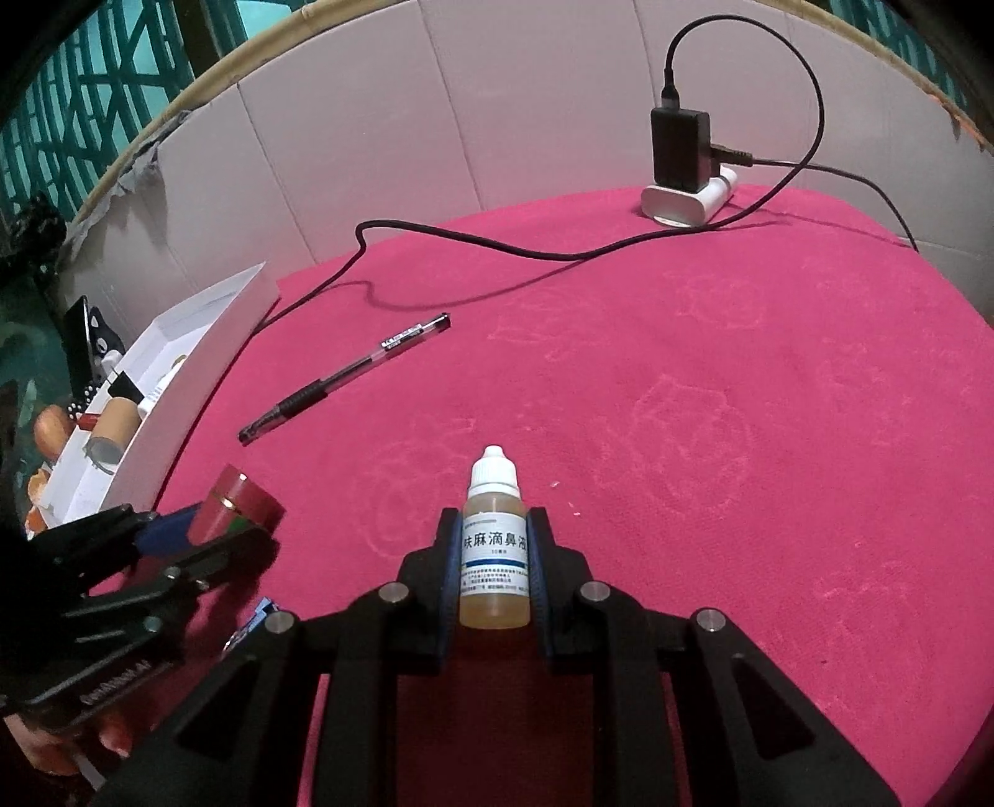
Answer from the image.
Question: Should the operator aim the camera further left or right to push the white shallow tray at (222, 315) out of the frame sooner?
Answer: right

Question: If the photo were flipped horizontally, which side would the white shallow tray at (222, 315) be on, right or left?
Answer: right

